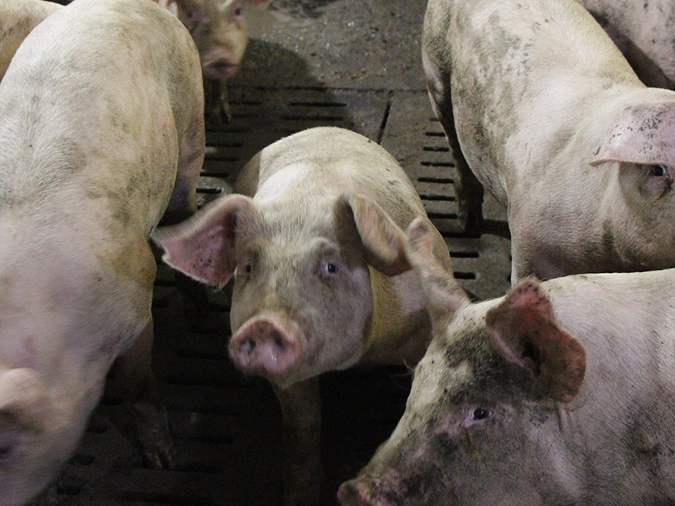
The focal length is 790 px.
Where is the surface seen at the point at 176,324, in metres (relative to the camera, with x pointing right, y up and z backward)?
(-0.66, -0.30, -3.26)

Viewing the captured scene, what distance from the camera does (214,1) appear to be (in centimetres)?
422

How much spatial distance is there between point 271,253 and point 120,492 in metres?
1.05

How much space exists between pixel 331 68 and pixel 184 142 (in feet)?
6.52

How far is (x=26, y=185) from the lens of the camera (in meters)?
2.27

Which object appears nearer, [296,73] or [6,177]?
[6,177]

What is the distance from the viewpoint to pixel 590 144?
97.9 inches

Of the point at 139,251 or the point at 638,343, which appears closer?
the point at 638,343

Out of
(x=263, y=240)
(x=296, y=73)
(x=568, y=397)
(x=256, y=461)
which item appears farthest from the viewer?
(x=296, y=73)

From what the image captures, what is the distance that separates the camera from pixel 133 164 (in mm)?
2473

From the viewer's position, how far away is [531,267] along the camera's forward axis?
2719mm

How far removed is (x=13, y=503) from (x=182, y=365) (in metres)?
1.07

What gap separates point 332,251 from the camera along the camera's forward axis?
2215 millimetres

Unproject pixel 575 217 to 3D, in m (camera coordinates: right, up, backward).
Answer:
(0.76, 0.11, -2.53)

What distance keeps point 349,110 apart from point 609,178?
2.25 metres

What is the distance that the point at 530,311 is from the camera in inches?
61.2

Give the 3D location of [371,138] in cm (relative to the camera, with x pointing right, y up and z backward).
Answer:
(18, 60, -417)

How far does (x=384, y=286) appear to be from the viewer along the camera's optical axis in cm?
246

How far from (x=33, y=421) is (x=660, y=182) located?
70.6 inches

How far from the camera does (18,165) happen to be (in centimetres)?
231

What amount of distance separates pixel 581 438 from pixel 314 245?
34.4 inches

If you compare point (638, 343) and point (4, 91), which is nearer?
point (638, 343)

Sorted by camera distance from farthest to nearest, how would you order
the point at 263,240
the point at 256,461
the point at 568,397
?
the point at 256,461 > the point at 263,240 > the point at 568,397
